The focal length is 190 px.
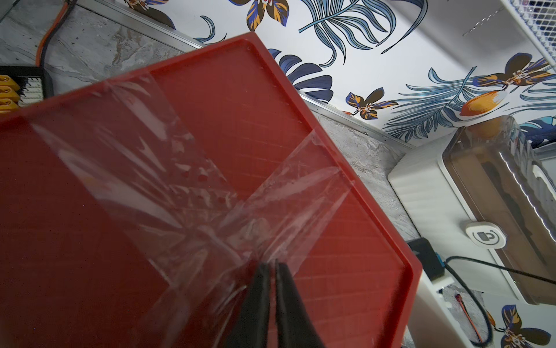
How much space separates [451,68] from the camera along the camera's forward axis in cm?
38.9

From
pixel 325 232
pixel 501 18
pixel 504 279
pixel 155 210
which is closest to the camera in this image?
pixel 155 210

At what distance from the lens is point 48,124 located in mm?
81

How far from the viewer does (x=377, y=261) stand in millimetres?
126

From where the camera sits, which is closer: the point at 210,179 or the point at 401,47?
the point at 210,179

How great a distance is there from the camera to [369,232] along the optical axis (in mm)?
131

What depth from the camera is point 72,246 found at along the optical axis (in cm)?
7.6

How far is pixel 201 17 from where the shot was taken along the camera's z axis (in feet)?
1.150

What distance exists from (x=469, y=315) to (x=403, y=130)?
0.489m

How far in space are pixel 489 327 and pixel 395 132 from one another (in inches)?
20.66

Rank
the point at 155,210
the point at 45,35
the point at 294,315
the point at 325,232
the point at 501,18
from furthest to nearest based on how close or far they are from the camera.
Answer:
the point at 501,18 → the point at 45,35 → the point at 325,232 → the point at 155,210 → the point at 294,315

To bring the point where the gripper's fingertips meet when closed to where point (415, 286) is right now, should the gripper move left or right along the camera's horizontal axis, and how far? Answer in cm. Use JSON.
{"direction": "right", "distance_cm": 9.3}

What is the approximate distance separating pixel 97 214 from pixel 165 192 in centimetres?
2.6

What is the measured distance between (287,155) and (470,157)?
0.436 metres

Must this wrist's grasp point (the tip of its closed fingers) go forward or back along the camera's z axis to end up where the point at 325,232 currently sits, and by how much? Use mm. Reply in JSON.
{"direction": "forward", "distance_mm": 23}

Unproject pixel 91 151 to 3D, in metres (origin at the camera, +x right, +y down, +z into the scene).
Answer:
(-0.079, -0.005, 0.084)

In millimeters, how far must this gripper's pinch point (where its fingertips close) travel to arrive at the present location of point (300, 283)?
18

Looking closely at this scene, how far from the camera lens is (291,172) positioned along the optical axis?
12.4cm

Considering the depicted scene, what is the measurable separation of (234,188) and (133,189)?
4.6 cm

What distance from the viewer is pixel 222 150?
109 millimetres

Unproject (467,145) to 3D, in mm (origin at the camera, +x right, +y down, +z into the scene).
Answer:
(380, -35, 380)

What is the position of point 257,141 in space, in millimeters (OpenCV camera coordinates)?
(-10, -13, 120)

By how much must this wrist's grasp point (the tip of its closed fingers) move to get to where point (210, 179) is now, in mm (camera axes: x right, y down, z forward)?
(-33, -44, 7)

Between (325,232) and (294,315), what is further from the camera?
(325,232)

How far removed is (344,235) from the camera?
0.123 metres

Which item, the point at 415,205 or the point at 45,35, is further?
the point at 415,205

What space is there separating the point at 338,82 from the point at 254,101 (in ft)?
1.289
